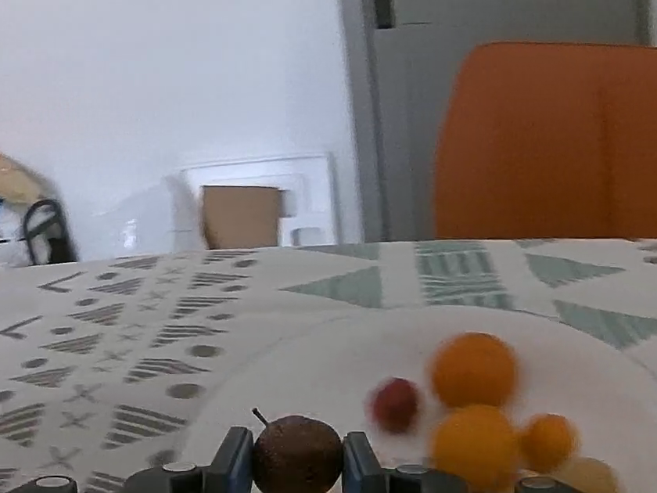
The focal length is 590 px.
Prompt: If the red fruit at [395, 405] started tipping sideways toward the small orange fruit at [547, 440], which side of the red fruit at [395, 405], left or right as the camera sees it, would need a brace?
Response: Right

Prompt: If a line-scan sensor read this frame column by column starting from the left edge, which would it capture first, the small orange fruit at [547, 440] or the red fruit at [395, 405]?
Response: The red fruit

